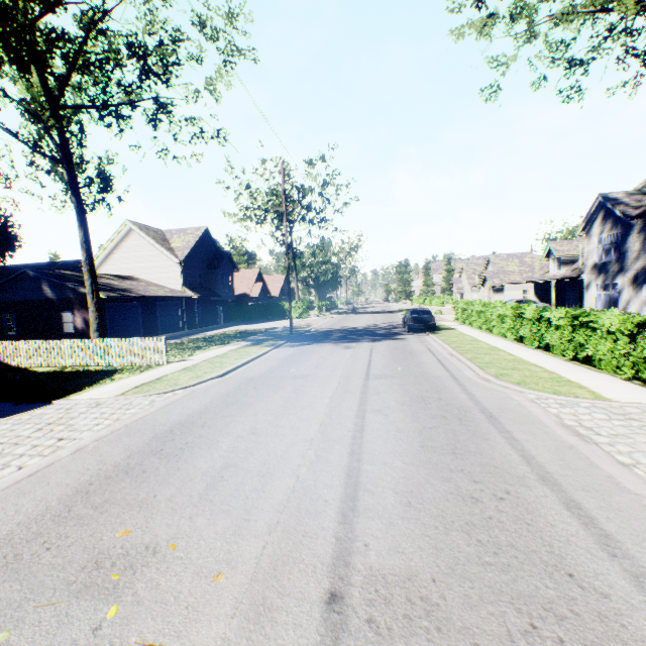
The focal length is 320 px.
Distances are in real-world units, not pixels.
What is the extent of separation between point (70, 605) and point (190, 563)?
1.01 m

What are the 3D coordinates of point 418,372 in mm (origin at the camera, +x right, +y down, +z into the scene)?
(3225, 1689, 10922)

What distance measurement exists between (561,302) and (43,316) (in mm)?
46795

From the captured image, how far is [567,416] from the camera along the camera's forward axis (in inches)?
260

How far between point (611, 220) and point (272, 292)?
46547mm

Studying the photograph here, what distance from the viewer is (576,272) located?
27.6 meters

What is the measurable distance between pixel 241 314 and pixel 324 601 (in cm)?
4335

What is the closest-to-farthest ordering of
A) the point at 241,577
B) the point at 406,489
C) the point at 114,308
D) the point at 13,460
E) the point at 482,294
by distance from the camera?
the point at 241,577, the point at 406,489, the point at 13,460, the point at 114,308, the point at 482,294

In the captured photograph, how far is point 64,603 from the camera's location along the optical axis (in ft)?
9.67

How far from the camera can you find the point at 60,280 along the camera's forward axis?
22141 mm

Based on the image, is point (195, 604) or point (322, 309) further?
point (322, 309)

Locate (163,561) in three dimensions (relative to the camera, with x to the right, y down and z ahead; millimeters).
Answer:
(-1672, 2494, 3375)

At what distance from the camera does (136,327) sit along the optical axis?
26109 millimetres

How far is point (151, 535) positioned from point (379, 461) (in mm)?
3225

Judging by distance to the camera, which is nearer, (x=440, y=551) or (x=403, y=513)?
(x=440, y=551)

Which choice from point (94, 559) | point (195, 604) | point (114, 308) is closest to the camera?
point (195, 604)

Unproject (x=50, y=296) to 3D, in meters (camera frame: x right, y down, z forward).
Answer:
(-19.44, -1.91, 23.08)

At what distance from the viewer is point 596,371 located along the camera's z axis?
31.6ft

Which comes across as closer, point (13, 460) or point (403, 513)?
point (403, 513)

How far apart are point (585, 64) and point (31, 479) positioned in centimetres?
2398

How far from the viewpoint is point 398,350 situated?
50.4ft

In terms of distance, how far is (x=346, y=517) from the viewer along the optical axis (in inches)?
154

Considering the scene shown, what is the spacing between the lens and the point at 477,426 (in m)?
6.33
